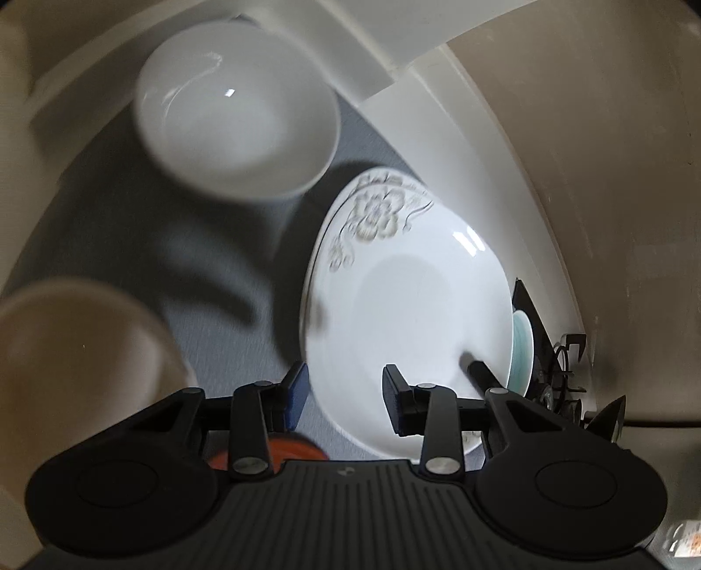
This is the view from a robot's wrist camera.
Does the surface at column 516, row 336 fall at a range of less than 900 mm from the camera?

Yep

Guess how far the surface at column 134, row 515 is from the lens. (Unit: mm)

40

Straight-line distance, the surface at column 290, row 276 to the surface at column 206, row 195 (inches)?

3.1

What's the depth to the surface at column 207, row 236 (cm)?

18.9

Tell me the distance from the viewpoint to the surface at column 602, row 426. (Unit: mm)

599

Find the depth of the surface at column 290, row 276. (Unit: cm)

22.5

